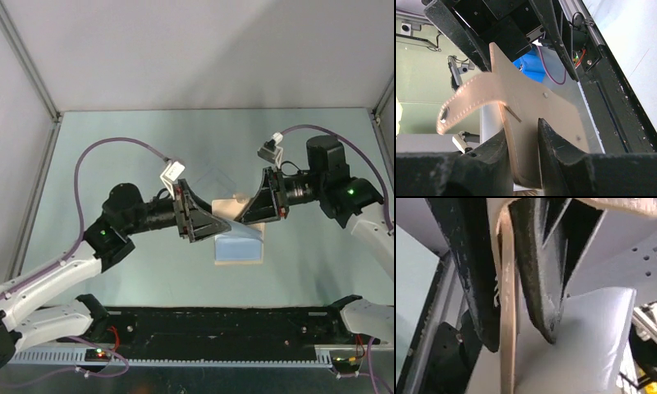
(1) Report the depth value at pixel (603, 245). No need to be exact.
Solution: About 779 millimeters.
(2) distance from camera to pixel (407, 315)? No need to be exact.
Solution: About 582 millimeters.
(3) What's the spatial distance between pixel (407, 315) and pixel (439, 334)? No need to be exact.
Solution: About 53 millimeters.
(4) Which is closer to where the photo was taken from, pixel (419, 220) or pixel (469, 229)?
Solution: Pixel (469, 229).
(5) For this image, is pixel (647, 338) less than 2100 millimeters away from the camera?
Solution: Yes.
